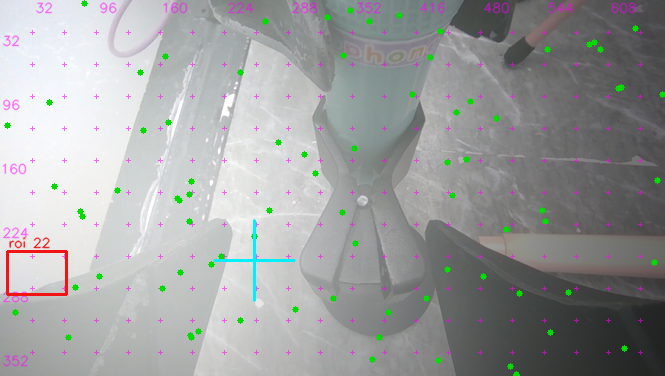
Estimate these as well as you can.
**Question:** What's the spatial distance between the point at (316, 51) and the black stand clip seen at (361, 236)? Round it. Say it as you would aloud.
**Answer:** Six centimetres

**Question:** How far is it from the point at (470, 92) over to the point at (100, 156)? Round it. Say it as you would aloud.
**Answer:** Forty-three centimetres

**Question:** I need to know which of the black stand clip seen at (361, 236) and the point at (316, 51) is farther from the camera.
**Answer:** The black stand clip seen at (361, 236)

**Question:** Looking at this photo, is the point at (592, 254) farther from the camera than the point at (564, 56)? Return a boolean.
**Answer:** False

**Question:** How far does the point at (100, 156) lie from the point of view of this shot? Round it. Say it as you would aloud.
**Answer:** Forty centimetres

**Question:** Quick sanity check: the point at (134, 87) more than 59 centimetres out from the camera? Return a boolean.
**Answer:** False

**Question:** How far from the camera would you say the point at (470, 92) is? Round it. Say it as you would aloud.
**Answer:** Thirty-six centimetres

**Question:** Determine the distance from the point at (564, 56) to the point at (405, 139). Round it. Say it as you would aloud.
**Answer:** Thirty-four centimetres

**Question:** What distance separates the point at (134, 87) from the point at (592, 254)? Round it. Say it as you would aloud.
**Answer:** Fifty-one centimetres

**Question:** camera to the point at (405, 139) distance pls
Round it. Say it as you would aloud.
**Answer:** Thirteen centimetres

